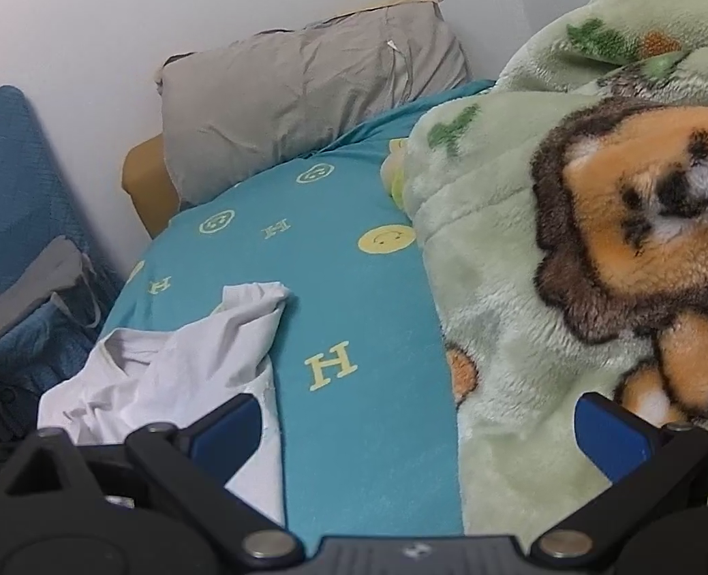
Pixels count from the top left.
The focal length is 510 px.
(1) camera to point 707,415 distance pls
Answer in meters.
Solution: 0.156 meters
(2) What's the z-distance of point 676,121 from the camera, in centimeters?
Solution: 16.1 centimeters
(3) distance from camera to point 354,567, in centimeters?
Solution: 5.3 centimeters
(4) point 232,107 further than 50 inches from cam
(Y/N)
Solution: N
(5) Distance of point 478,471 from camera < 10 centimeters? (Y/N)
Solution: N
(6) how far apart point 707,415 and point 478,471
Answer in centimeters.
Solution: 11.2 centimeters
